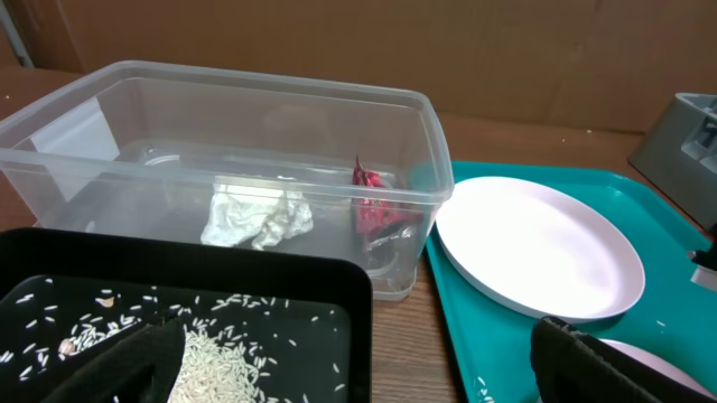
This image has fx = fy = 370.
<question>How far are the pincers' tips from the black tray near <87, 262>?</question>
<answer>0.264 m in a straight line.</answer>
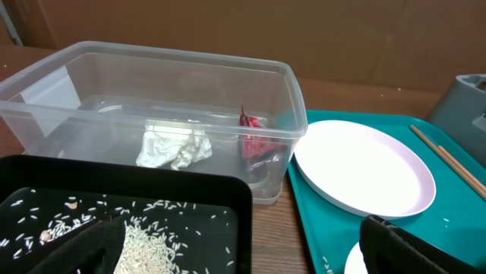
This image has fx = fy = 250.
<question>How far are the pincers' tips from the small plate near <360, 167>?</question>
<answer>0.309 m in a straight line.</answer>
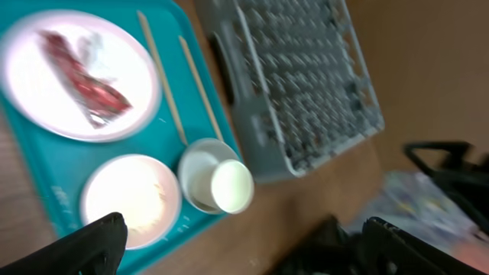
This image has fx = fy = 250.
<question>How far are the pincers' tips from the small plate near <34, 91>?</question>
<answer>0.351 m in a straight line.</answer>
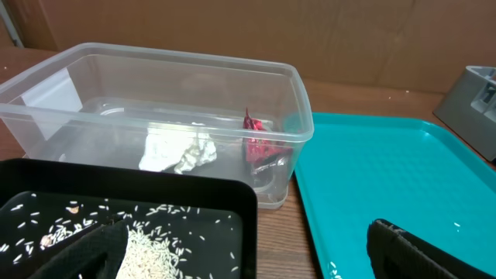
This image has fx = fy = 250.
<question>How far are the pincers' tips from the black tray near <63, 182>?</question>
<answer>0.262 m in a straight line.</answer>
